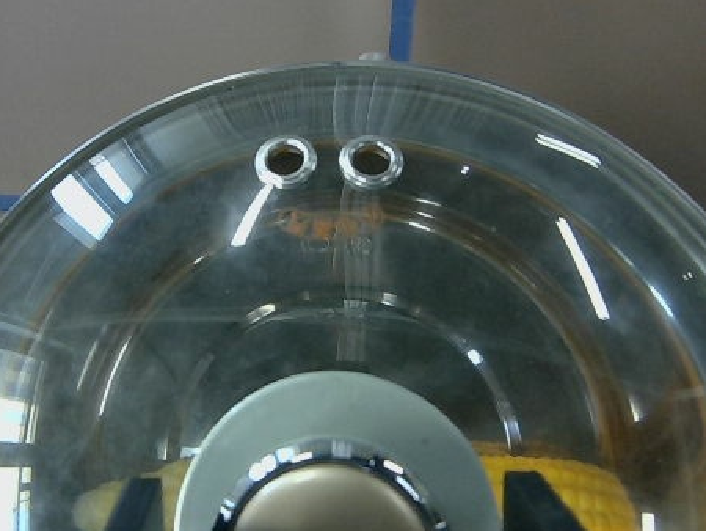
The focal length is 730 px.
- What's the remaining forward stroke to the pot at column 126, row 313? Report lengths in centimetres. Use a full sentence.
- Measured along the approach axis, the fingertips are short of the pot at column 126, row 313 by 3.9cm.
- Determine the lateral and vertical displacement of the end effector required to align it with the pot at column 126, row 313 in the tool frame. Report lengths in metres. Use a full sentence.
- The sideways and vertical offset from the gripper's axis to the pot at column 126, row 313 is 0.052m to the left and 0.035m up.
